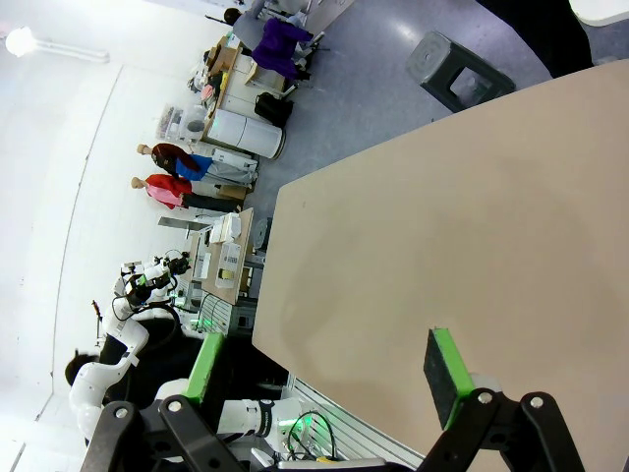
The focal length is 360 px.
For this image, determine the depth of the point at [508, 418]. (Unit: m)
=> 0.09 m
From the camera, how far is the point at [597, 399] in m?
=> 0.29 m
camera to the point at [317, 14] distance pls
(Unit: m)
=> 4.12 m
Which is at less depth: the point at [249, 137] or the point at [484, 358]?
=> the point at [484, 358]
which is deeper the point at [193, 119] or the point at [404, 99]
=> the point at [193, 119]
Find the distance between the point at [404, 99] and the point at [317, 14]. (Unit: m)
=> 2.92 m
Measure how far the point at [193, 119] and the point at [249, 137] are from each other. (Unit: m)
=> 1.37 m
